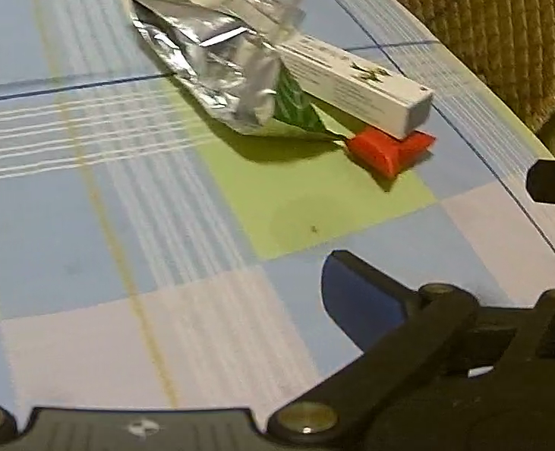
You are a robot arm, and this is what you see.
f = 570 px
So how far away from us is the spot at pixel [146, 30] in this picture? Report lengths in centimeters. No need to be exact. 39
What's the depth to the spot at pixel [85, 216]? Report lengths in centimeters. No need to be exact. 30
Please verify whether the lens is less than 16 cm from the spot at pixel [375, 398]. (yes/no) yes
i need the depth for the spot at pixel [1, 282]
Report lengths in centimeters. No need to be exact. 26
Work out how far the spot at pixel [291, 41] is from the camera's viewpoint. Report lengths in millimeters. 429
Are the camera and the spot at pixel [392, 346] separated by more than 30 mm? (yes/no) yes
